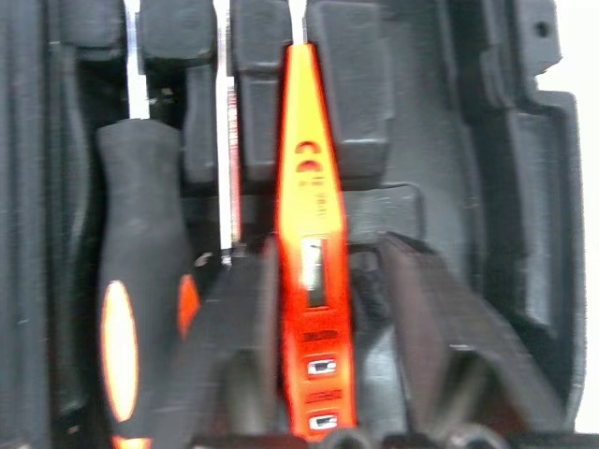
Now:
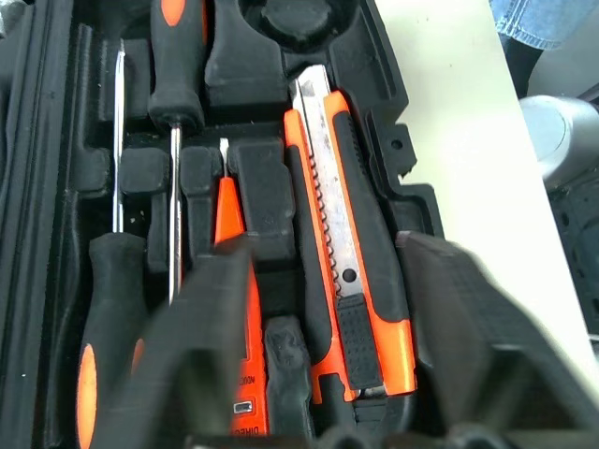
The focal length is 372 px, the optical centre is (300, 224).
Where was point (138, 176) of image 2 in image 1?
[168, 32]
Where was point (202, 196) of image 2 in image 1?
[266, 76]
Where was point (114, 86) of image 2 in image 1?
out of view
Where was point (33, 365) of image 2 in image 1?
[35, 309]
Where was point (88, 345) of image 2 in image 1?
[114, 283]
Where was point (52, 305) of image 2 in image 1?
[53, 223]
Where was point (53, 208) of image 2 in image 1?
[38, 69]
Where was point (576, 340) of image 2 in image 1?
out of view
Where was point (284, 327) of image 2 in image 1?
[372, 267]
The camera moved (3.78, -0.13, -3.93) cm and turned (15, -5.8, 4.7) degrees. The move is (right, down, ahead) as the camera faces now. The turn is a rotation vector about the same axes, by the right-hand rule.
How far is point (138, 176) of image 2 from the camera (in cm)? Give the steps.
Same point in image 1: (168, 32)
Lens distortion: small
Without the rotation = (168, 32) rotated by (-15, 5.8, -4.7) degrees = (209, 155)
Parallax in x = 209 - 138 = 71 px
Pixels from centre = 209 - 300 = -91 px
Depth = (focal length * move right - pixels from centre * move ahead) / parallax = (372 * 3.78 - (-91) * (-3.93)) / 71 = (1406.16 - 357.63) / 71 = 1048.53 / 71 = 14.8 cm
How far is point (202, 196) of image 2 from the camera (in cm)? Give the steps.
Same point in image 1: (266, 76)
Lens distortion: small
Without the rotation = (266, 76) rotated by (-15, 5.8, -4.7) degrees = (298, 182)
Parallax in x = 298 - 202 = 96 px
Pixels from centre = 298 - 300 = -2 px
Depth = (focal length * move right - pixels from centre * move ahead) / parallax = (372 * 3.78 - (-2) * (-3.93)) / 96 = (1406.16 - 7.86) / 96 = 1398.3 / 96 = 14.6 cm
